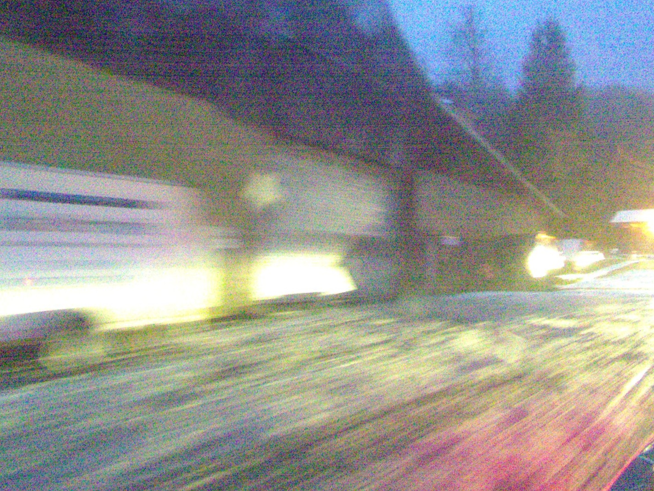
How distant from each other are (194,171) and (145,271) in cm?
342

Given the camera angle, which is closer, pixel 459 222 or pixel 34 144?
pixel 34 144

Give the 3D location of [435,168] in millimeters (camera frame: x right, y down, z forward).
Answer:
(3741, -2585, 16069)

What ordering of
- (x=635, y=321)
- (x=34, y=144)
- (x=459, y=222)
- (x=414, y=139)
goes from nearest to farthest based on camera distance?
(x=34, y=144) < (x=635, y=321) < (x=414, y=139) < (x=459, y=222)

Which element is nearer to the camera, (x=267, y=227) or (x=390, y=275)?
(x=267, y=227)

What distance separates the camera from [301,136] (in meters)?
11.2

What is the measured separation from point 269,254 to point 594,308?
714 centimetres

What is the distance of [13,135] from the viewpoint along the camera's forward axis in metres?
6.34

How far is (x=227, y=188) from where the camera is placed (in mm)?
9309

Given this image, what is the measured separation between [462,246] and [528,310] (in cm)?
785

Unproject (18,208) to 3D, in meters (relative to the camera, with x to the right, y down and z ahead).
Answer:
(-3.43, -0.39, 4.77)

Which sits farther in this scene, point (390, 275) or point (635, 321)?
point (390, 275)

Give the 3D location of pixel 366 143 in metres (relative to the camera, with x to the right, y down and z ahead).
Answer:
(1.10, -2.77, 12.97)

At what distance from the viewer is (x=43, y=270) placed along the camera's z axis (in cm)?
494

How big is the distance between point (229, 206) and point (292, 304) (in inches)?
126

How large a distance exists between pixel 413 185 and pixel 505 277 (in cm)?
510

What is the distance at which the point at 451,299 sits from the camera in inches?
503

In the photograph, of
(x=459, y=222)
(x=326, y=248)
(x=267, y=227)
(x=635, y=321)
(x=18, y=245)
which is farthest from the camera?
(x=459, y=222)

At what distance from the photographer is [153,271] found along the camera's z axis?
5.90 m

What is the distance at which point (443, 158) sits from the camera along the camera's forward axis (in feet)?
54.2

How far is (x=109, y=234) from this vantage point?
18.0ft

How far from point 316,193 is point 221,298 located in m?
4.32

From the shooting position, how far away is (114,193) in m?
5.54
